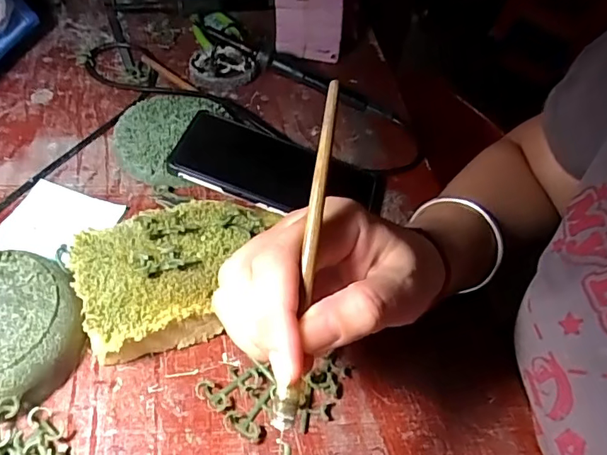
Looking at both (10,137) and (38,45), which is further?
(38,45)

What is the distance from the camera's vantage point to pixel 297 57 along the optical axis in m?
0.563

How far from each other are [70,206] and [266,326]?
0.259 meters

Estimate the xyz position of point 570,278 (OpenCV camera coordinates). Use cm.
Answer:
(13.0, 2.5, 25.4)

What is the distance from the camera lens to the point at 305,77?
19.59 inches

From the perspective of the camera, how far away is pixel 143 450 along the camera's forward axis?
272 millimetres

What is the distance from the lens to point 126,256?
30.8 cm

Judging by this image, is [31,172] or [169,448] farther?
[31,172]

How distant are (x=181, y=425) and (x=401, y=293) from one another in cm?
15.7

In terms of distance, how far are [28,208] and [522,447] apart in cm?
37.3

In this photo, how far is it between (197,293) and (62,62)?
0.362 m

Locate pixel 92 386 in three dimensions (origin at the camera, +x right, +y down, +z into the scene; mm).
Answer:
(-125, 95, 292)

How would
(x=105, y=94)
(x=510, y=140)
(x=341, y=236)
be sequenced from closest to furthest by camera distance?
(x=341, y=236) < (x=510, y=140) < (x=105, y=94)

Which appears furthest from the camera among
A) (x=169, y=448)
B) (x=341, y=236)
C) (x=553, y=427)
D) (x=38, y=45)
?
(x=38, y=45)

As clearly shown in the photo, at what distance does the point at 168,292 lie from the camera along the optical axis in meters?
0.294

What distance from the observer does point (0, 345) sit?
0.265 metres

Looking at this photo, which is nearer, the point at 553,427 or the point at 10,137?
the point at 553,427

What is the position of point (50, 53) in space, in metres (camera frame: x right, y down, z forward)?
(-0.271, -0.187, 0.523)

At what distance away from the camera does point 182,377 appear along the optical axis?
0.303 meters

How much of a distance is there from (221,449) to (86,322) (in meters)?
0.105

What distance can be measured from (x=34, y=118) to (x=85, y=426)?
0.301 metres

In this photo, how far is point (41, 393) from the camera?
27.5 cm

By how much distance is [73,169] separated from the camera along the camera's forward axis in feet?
1.349
